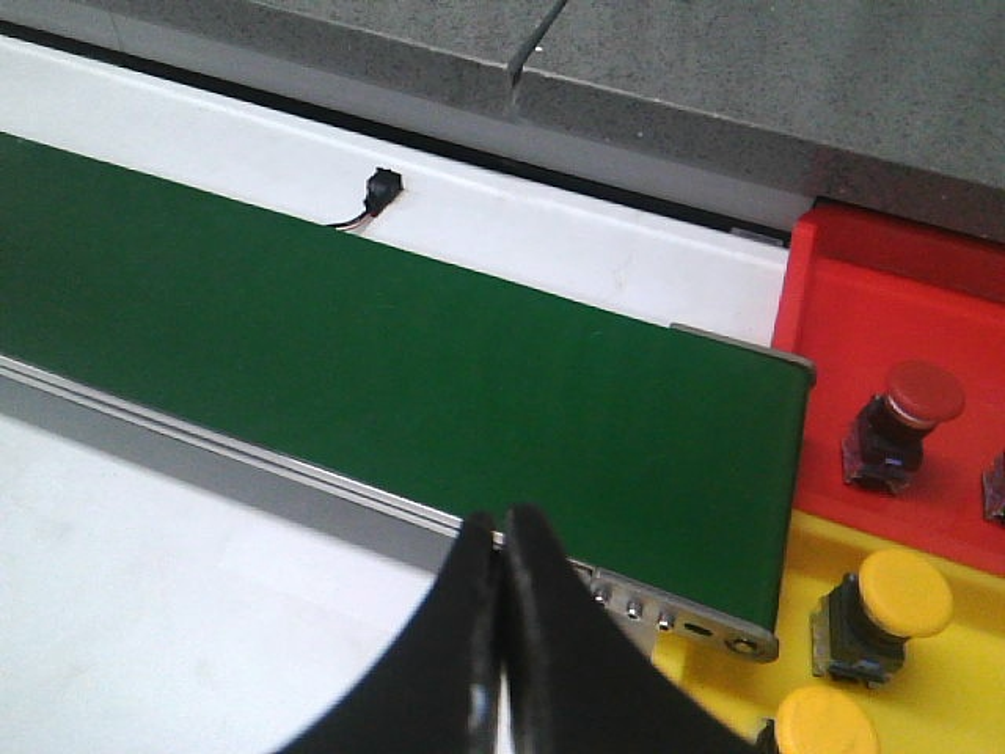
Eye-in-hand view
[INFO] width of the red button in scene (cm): 3.6
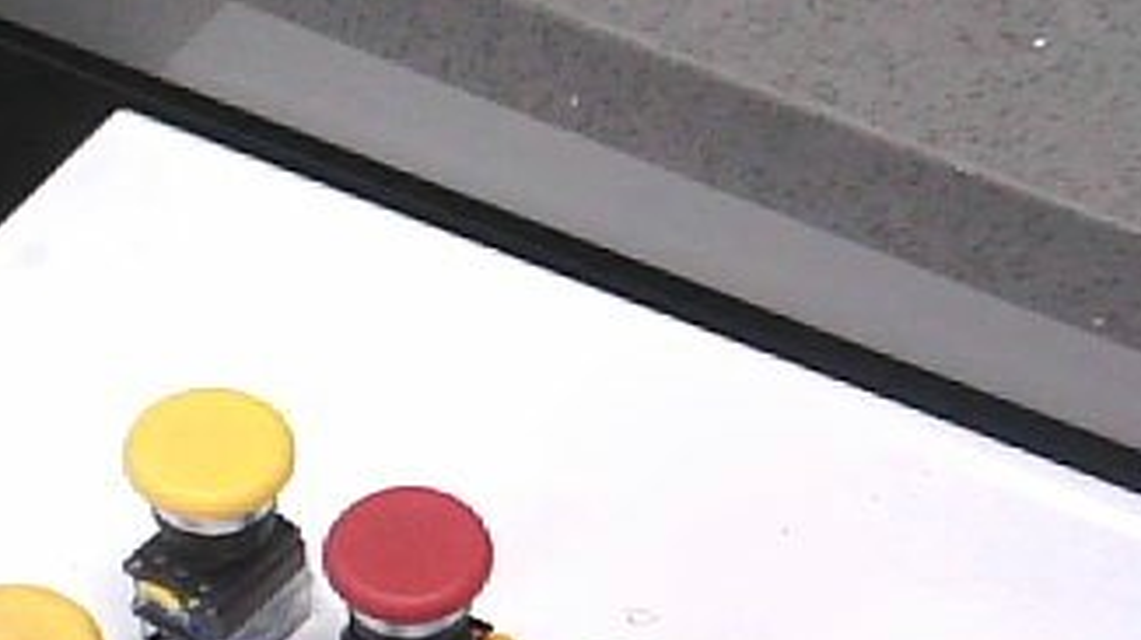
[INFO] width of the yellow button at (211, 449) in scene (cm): 3.6
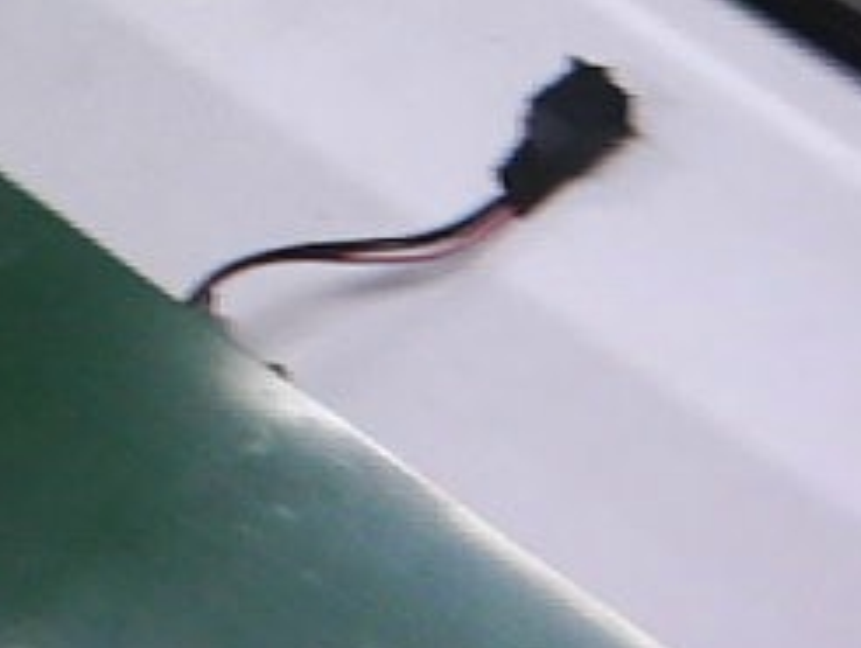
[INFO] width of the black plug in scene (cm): 2.1
